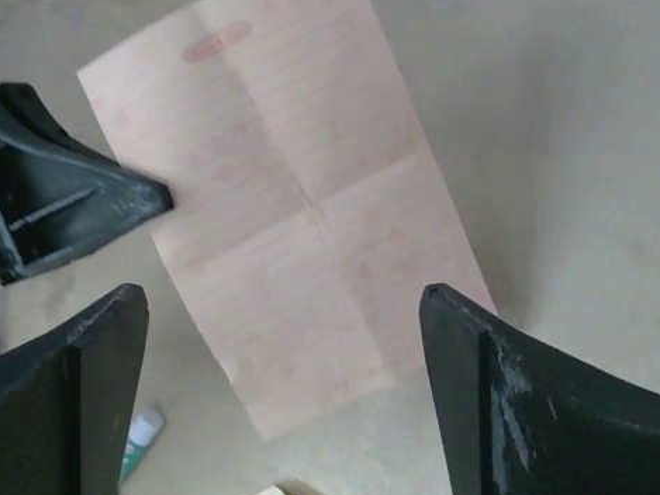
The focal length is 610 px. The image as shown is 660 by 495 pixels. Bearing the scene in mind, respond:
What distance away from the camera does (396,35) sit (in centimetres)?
40.6

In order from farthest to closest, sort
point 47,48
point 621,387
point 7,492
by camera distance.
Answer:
point 47,48, point 621,387, point 7,492

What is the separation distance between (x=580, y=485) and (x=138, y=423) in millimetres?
456

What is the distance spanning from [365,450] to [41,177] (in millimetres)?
248

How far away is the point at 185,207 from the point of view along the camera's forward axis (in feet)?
0.92

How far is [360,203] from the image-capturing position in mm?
281

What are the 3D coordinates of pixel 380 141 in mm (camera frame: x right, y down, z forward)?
(22, -48, 276)

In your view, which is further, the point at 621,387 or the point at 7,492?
the point at 621,387

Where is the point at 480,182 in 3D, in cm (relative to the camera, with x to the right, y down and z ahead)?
(8.8, -3.9, 36.6)

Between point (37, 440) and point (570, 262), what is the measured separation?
0.996 ft

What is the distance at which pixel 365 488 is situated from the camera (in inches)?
15.06

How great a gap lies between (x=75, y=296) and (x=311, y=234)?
36.1 cm

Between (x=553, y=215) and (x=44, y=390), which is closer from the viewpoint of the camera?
(x=44, y=390)

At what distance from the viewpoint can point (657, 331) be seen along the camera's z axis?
311mm

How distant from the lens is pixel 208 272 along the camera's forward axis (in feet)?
0.94

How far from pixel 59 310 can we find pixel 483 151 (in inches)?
16.45

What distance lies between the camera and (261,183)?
278 millimetres

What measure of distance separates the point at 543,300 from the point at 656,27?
15.4 centimetres

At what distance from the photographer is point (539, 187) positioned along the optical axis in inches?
13.68

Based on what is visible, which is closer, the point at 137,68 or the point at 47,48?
the point at 137,68

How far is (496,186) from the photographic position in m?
0.36

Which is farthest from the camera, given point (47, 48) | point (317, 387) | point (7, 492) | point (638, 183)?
point (47, 48)

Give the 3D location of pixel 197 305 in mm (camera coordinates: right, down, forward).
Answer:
(-63, 28, 288)
